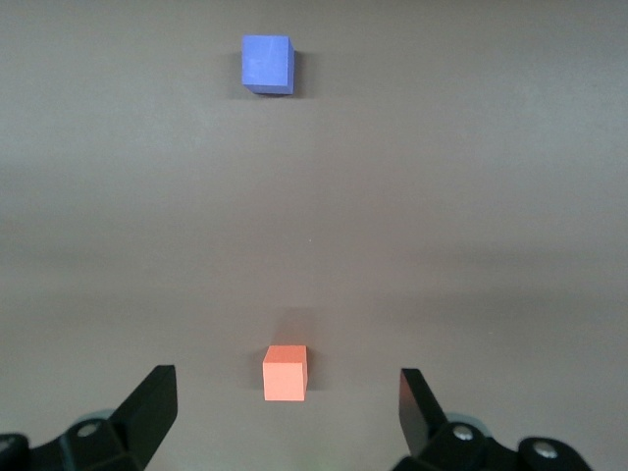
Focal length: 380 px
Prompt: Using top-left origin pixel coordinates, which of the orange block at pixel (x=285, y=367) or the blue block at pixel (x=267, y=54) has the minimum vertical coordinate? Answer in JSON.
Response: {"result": "the blue block"}

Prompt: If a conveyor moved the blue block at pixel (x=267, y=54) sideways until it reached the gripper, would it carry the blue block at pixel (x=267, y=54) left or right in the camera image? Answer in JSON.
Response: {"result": "right"}

